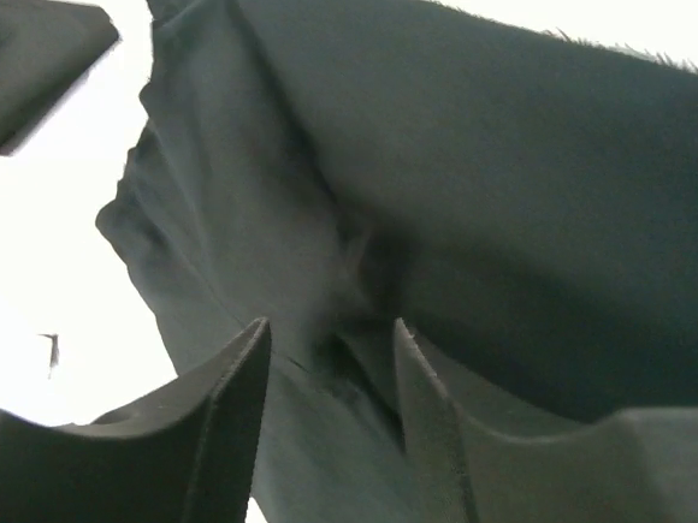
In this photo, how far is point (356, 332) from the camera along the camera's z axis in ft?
0.560

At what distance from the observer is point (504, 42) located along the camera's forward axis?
12.7cm

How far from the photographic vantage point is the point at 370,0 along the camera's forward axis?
0.163m

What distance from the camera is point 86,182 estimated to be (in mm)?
464

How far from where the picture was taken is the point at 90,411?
1.600 feet

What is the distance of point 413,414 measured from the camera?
0.383ft

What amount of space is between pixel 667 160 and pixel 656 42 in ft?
0.085

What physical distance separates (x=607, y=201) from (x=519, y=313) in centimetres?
3.5

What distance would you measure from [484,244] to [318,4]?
0.117 metres

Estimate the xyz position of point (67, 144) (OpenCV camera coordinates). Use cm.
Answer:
(-30.8, -12.8, 50.6)

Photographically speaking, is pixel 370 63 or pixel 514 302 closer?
pixel 514 302

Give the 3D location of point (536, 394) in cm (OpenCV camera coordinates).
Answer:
(4.9, 3.5, 12.4)

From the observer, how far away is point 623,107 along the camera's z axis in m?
0.107

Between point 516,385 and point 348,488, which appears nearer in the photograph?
point 516,385

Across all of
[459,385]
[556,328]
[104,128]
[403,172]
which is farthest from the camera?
[104,128]

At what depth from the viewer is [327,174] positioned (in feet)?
0.597

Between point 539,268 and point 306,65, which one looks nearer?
point 539,268

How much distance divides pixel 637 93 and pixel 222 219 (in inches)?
6.75

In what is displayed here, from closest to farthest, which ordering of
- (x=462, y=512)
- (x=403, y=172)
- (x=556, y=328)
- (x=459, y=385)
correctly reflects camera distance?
(x=462, y=512), (x=459, y=385), (x=556, y=328), (x=403, y=172)

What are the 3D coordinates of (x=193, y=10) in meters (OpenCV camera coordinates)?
(-0.080, -0.129, 0.240)

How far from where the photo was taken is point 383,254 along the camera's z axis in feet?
0.525

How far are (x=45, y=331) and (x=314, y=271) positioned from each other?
603mm
